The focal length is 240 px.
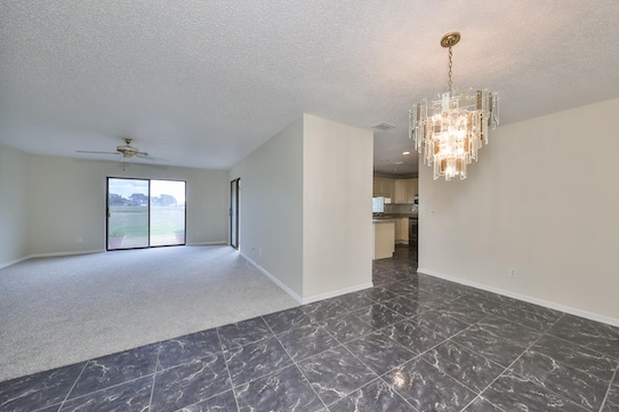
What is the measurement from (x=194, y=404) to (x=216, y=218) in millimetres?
7024

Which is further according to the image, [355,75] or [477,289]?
[477,289]

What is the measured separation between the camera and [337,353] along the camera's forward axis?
205 cm

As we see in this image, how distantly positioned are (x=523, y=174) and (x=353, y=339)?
313 cm

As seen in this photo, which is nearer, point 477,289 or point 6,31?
point 6,31

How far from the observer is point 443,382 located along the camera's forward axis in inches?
64.6

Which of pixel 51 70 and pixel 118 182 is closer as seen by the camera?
pixel 51 70

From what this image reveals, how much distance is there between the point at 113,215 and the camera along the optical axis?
23.3ft

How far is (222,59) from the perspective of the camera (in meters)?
2.02

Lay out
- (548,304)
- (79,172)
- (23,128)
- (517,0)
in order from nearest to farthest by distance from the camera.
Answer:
(517,0) → (548,304) → (23,128) → (79,172)

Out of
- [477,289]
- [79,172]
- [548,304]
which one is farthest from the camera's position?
[79,172]

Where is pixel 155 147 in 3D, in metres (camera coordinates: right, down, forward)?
(-3.12, -1.20, 5.17)

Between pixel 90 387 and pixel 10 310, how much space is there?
2344 mm

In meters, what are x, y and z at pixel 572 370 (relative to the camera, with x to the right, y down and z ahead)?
(2.08, 1.29, 1.68)

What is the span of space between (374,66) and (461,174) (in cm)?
119

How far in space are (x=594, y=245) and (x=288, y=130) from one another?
13.3 feet

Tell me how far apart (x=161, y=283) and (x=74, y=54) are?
127 inches

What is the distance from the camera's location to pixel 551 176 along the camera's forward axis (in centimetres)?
275

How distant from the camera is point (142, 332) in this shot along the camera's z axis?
254 centimetres

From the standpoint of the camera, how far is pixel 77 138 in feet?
15.2

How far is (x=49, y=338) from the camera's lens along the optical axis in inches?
97.2

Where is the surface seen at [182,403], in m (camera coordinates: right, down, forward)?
(-0.81, 1.29, 1.61)

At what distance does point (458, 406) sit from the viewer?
1438 millimetres
